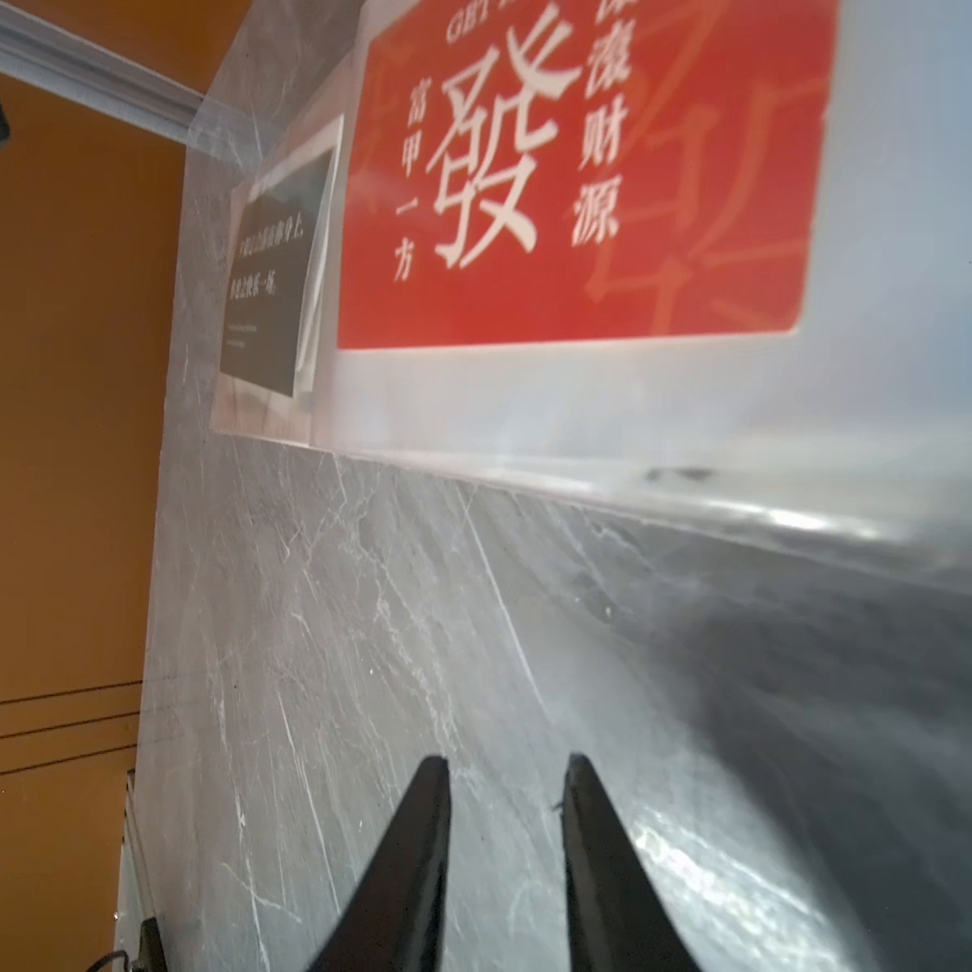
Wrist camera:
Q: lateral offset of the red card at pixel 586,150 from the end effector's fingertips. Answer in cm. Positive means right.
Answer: +1.6
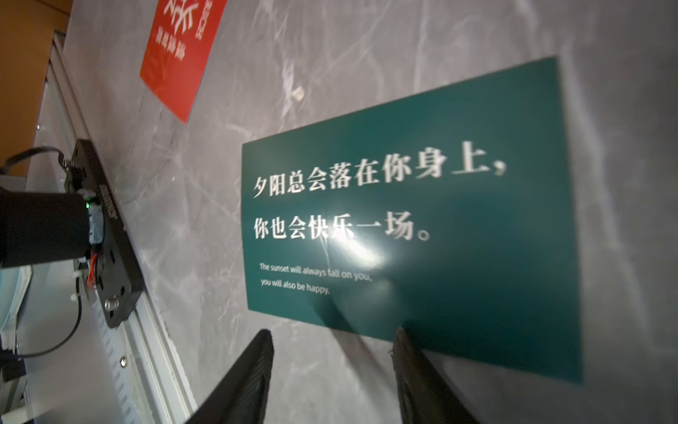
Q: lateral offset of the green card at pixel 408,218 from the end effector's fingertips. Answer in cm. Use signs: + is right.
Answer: +3.0
